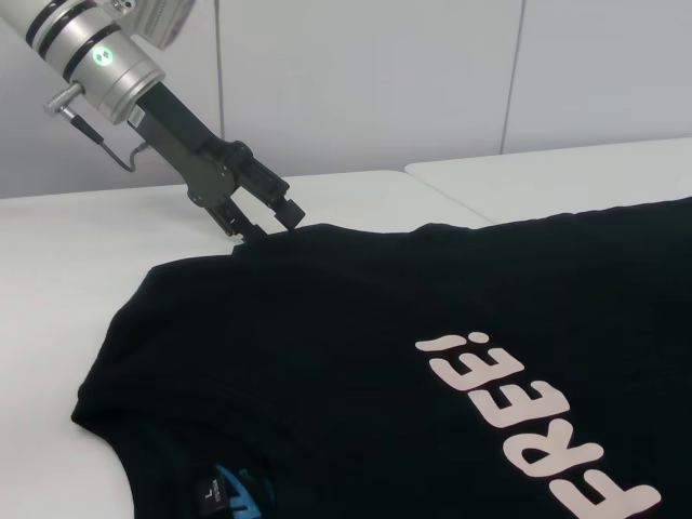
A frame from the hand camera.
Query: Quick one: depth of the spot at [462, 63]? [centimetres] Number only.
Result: 87.6
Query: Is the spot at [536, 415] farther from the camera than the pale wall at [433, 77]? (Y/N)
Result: N
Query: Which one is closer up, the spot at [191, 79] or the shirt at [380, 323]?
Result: shirt at [380, 323]
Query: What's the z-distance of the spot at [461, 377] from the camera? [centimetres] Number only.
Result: 41.0
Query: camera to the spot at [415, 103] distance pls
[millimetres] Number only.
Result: 875
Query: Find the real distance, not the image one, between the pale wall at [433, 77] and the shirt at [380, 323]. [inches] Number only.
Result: 19.8
